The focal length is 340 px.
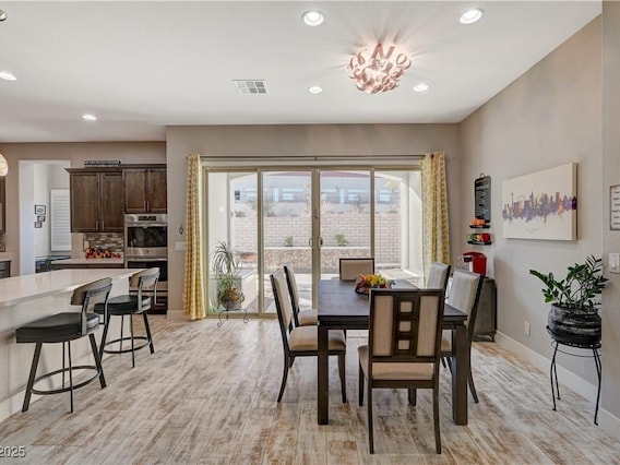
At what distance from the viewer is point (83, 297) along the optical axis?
2622mm

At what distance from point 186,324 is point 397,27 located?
4.52m

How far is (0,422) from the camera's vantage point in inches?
97.7

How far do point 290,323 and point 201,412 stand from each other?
40.1 inches

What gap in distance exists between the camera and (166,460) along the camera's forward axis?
208 centimetres

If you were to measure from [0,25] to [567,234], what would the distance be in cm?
480

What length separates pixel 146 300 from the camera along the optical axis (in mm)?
3666

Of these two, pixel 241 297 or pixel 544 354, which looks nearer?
pixel 544 354

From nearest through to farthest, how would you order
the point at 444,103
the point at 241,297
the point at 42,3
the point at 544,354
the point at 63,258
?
1. the point at 42,3
2. the point at 544,354
3. the point at 444,103
4. the point at 241,297
5. the point at 63,258

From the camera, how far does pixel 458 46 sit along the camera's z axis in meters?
2.94

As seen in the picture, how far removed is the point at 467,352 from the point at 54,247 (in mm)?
8416

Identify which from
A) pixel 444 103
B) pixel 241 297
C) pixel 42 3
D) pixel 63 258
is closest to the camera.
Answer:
pixel 42 3

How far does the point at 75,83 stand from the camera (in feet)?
12.1

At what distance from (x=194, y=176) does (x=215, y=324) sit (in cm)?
222

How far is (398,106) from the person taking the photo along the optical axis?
440cm

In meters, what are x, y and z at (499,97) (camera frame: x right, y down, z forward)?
(2.21, -1.57, 3.99)

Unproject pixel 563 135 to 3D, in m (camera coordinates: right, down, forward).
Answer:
(2.22, -0.85, 2.99)

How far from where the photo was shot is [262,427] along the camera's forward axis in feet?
7.89

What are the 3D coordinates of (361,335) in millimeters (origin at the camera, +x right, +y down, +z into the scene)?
(681, 1352, 4509)

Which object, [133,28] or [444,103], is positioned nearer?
[133,28]

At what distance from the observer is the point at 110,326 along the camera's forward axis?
394cm

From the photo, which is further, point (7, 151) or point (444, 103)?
point (7, 151)

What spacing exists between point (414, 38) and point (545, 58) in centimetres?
137
